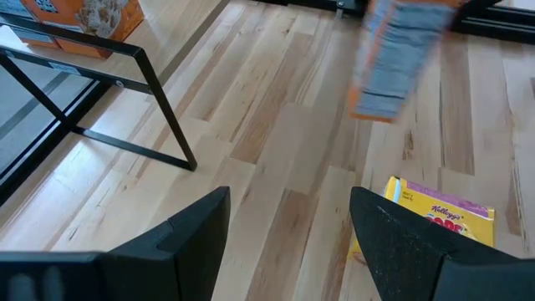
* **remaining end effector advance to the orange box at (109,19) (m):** 0.166
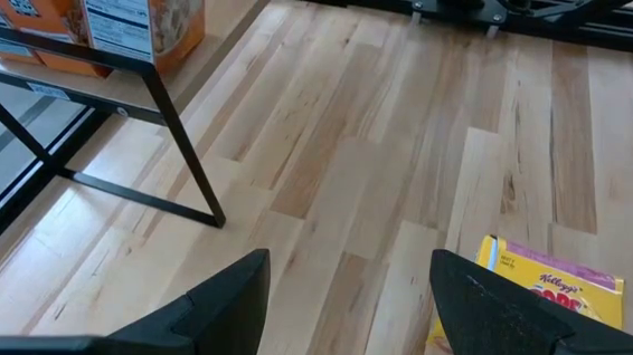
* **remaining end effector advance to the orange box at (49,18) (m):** 0.134
